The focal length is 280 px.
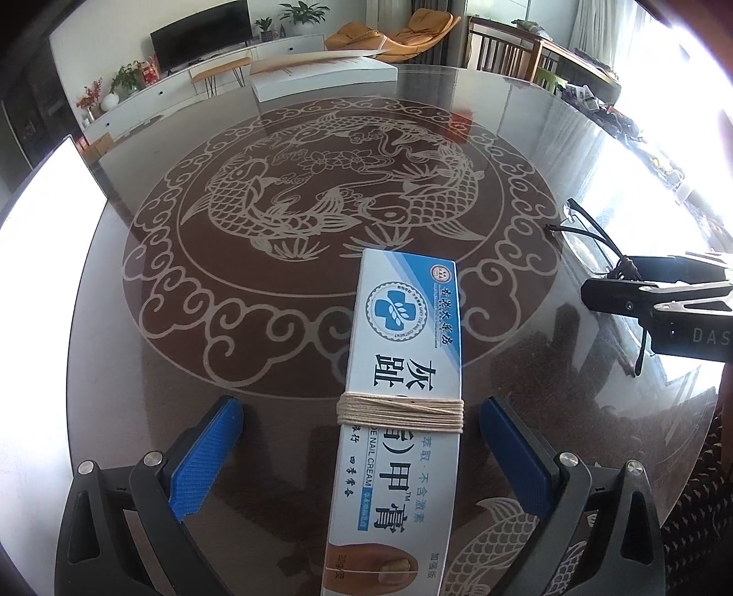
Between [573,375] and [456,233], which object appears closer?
[573,375]

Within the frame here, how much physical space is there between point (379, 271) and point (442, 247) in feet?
0.210

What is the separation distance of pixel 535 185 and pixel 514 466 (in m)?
0.230

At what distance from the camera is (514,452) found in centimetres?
7.9

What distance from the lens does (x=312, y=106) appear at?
26.2cm

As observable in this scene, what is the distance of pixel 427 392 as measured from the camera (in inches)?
3.65

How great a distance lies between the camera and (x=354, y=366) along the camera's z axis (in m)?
0.096

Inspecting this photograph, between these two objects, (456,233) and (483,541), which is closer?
(483,541)

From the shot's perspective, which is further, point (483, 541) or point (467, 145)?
point (467, 145)

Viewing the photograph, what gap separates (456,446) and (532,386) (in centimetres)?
6.4

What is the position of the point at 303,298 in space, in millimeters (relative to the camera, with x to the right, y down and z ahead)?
(-28, -10, 142)

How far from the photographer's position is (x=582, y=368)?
121 millimetres

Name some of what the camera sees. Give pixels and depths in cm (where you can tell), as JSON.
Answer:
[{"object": "cream box", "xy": [405, 489], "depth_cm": 8.0}, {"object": "glass table", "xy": [137, 367]}]

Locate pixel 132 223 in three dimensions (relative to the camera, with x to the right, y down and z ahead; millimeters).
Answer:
(-202, -85, 182)

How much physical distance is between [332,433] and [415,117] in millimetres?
305

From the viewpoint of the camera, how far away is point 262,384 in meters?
0.122

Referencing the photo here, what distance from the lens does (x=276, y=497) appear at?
0.327 ft

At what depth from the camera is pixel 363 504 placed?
0.253ft
